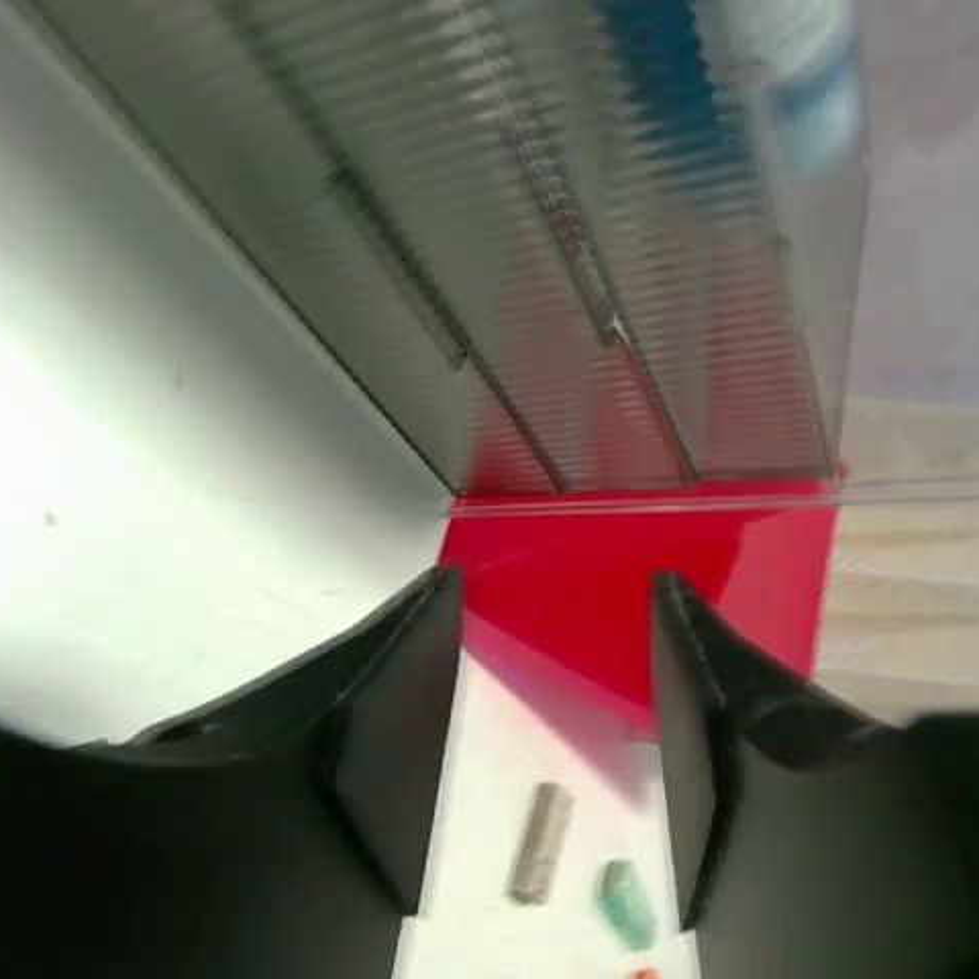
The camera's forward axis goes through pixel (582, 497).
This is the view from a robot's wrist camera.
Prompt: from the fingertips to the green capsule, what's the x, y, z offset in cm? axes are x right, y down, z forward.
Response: (3.4, 23.1, 33.8)

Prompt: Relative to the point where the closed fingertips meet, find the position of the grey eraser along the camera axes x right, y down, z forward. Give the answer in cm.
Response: (-1.4, 15.1, 24.0)

